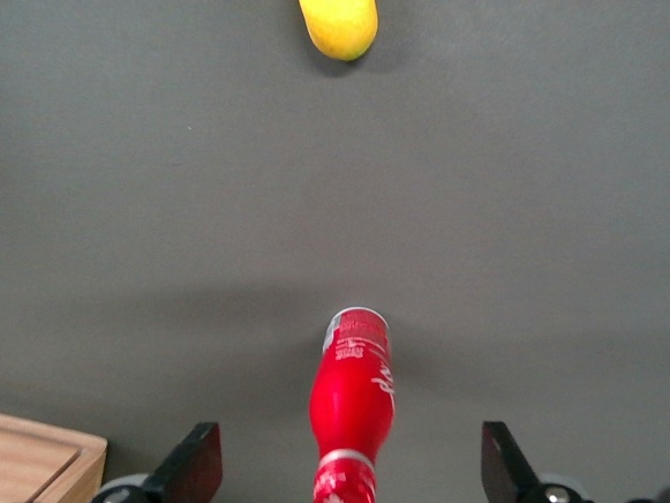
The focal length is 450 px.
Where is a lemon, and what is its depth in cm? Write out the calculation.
Pixel: (338, 24)
Edges: (307, 31), (377, 31)
Size in pixels = 377 − 307 = 70 px
True size ≈ 4.4 cm
Distance = focal length × true size / size in pixels = 450 × 4.4 / 70 = 28.3 cm
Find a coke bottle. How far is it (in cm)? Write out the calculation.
Pixel: (352, 417)
Edges: (309, 419), (393, 419)
Size in pixels = 393 − 309 = 84 px
True size ≈ 4.3 cm
Distance = focal length × true size / size in pixels = 450 × 4.3 / 84 = 23.0 cm
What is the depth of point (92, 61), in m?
0.304
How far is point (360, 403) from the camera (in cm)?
22.0
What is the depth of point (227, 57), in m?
0.305
